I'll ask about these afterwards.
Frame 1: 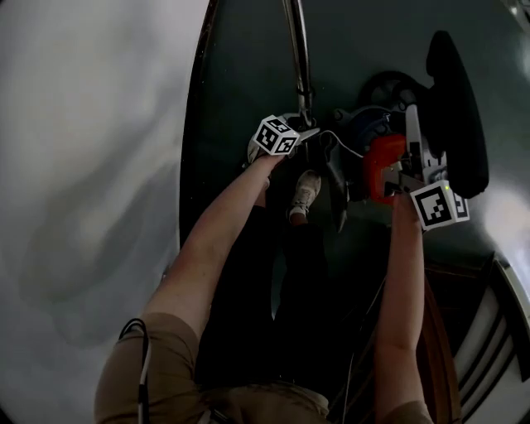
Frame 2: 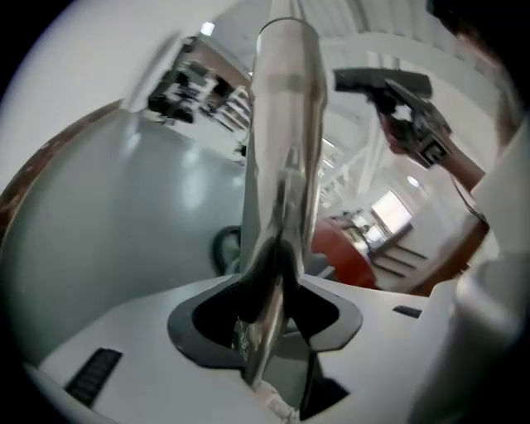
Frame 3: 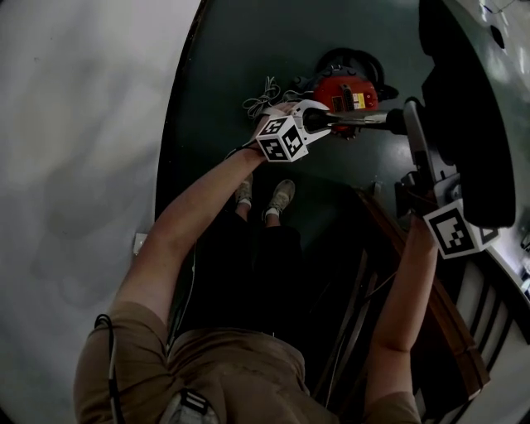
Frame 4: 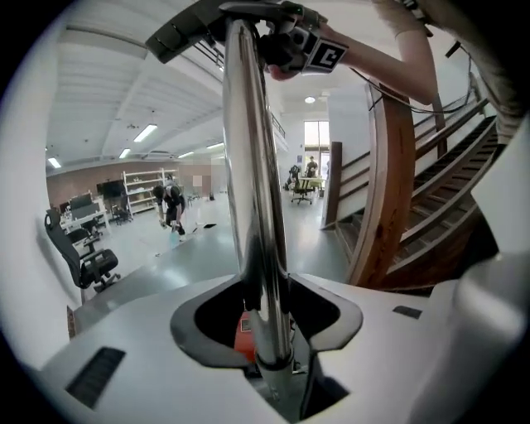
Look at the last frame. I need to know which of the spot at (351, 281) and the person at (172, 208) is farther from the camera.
person at (172, 208)
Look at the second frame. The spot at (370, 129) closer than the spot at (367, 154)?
Yep
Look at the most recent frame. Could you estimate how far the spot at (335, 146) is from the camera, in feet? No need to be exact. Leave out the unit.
5
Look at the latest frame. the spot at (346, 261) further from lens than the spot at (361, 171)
Nope
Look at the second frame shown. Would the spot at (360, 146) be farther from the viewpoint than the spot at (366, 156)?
Nope
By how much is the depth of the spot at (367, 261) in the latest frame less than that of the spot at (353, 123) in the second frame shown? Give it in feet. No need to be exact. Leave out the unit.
6
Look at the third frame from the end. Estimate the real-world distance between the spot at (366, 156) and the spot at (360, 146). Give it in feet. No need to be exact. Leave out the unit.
2
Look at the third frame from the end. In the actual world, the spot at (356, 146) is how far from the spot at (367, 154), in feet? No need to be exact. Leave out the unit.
2
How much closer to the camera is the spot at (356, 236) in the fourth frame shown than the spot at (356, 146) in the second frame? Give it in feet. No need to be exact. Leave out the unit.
4
